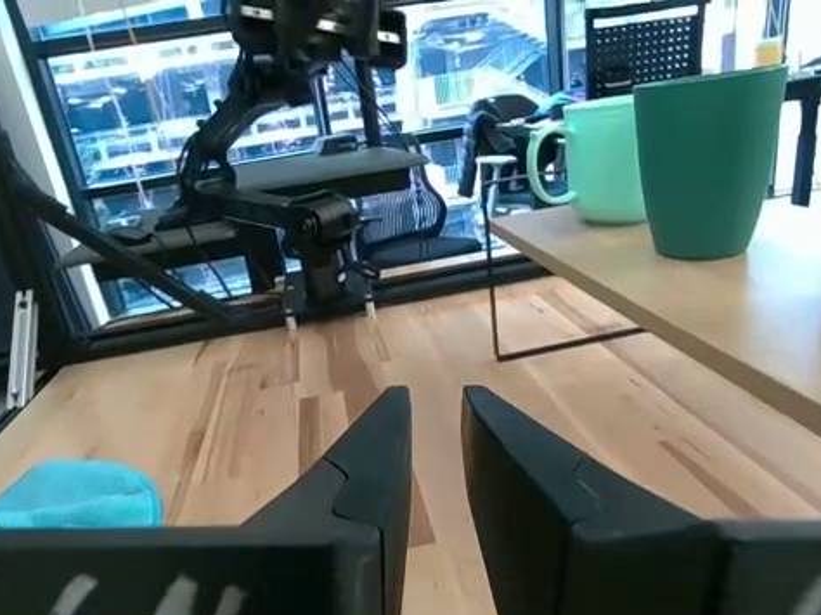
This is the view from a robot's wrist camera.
The axial distance from the jaws to the light turquoise mug at (x=594, y=130) is 0.351 metres.
For the fingers to line up with the light turquoise mug at (x=594, y=130), the hand should shift 0.146 metres right.
From the hand's current position, the teal cup at (x=707, y=115) is to the right.
Depth-wise, along the approach, the teal cup at (x=707, y=115) lies in front of the fingers by 0.227 metres.
In the gripper frame, the vertical correction needed to align with the teal cup at (x=707, y=115) is 0.050 metres up.
